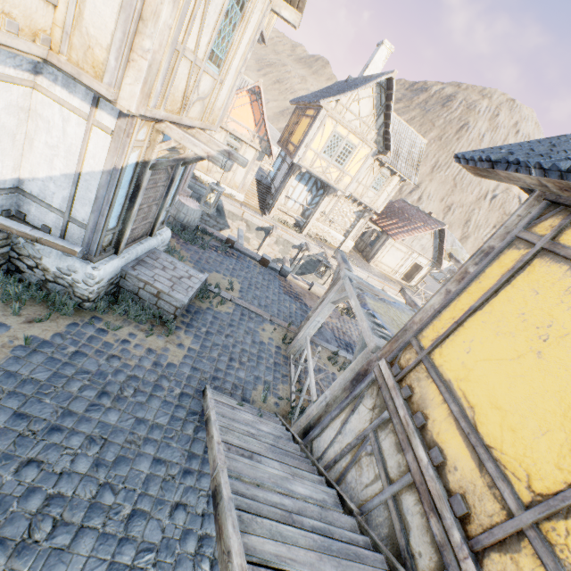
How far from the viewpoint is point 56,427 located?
4.09 metres

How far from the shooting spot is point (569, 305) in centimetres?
251

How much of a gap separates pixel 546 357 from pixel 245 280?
8.99m

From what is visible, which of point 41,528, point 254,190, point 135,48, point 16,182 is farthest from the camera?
point 254,190

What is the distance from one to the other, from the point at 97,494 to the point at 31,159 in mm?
5369

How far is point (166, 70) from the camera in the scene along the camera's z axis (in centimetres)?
411

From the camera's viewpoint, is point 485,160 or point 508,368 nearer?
point 508,368

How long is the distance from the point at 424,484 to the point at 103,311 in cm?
636

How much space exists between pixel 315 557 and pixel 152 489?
297 centimetres

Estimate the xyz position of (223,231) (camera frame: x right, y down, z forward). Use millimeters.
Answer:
(-3923, -3415, 18062)

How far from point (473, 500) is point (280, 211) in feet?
62.6

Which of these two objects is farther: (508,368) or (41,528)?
(41,528)

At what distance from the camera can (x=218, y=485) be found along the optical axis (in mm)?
2621

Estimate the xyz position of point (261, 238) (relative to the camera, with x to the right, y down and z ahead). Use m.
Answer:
(-1.55, -3.07, 18.69)

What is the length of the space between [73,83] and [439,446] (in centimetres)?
690

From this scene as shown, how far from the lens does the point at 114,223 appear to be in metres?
5.62

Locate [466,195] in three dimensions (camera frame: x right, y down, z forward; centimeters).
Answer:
(4311, -2140, 6812)

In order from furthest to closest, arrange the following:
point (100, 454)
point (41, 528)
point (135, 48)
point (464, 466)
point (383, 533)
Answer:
point (100, 454), point (135, 48), point (41, 528), point (383, 533), point (464, 466)

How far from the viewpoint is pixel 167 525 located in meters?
3.89

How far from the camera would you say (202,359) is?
6543 millimetres

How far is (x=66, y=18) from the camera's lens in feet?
11.5

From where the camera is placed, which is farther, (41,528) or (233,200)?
(233,200)

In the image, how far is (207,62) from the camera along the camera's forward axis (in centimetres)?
515
